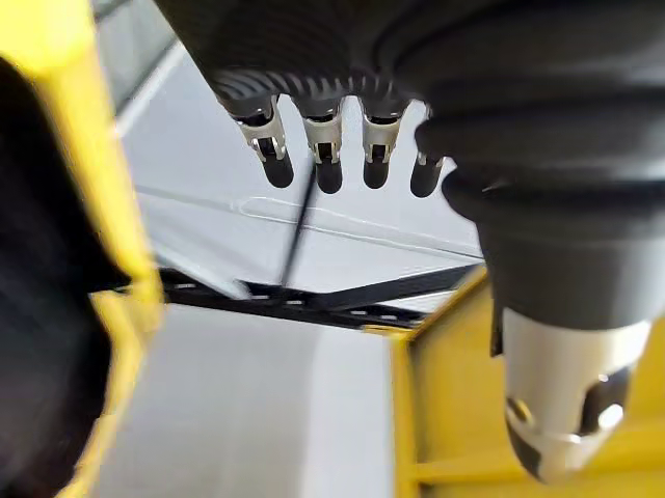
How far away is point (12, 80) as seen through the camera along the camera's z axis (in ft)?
0.460

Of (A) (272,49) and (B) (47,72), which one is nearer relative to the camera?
(A) (272,49)

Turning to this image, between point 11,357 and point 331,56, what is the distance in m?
0.234

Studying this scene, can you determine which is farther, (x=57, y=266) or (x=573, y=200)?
(x=57, y=266)

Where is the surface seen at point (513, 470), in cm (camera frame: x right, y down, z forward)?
(11.4, 13.3, 21.3)

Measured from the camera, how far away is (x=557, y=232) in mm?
52

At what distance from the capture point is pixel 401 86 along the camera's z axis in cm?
6.7

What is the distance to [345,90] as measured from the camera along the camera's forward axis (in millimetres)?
81

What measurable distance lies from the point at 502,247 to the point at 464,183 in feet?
0.047

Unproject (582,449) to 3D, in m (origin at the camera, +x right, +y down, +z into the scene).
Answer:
(0.053, 0.040, 0.071)

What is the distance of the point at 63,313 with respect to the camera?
21.5 cm

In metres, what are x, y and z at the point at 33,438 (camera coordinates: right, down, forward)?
(-0.190, 0.106, 0.200)

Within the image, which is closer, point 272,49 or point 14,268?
point 272,49

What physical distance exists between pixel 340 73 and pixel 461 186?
38 millimetres

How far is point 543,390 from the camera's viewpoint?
0.224ft

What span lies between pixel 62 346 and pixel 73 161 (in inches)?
4.84

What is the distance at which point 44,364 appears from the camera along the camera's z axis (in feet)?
0.664

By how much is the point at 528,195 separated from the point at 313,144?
0.456 ft

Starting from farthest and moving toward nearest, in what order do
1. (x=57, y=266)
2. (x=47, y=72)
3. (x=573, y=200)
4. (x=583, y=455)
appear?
(x=57, y=266)
(x=47, y=72)
(x=583, y=455)
(x=573, y=200)

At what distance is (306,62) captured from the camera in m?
0.074

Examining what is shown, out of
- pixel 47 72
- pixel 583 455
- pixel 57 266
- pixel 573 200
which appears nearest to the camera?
pixel 573 200

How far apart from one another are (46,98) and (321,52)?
0.161m

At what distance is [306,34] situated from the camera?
0.221ft
